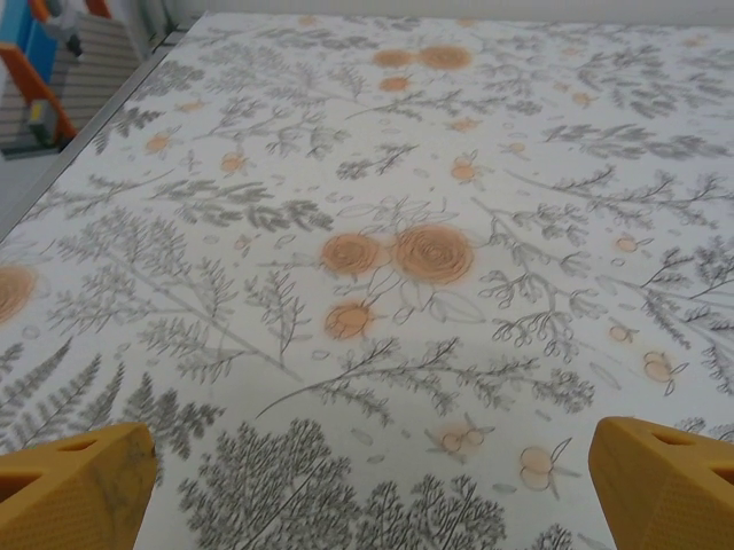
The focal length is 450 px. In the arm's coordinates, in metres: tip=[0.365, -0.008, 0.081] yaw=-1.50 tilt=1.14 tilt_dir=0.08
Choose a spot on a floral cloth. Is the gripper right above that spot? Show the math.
Floral cloth: pixel (371, 257)
Where the gripper would land: (376, 523)
Error right in the picture ~ -0.001 m
Error up in the picture ~ 0.118 m
Picture right, in the arm's axes = (cos(yaw), sin(yaw)) = (cos(-1.50), sin(-1.50)) = (0.071, -0.997)
Picture up, in the arm's axes = (-sin(yaw), cos(yaw)) = (0.997, 0.071)
Move = error right * picture right + error up * picture up = -0.001 * (0.071, -0.997) + 0.118 * (0.997, 0.071) = (0.118, 0.009) m
Goal = tip + move = (0.365, -0.008) + (0.118, 0.009) = (0.483, 0.001) m
Distance to move = sqrt(0.118**2 + 0.009**2) = 0.118 m
Lined up (within 0.02 m)? 0.118 >= 0.02, so no
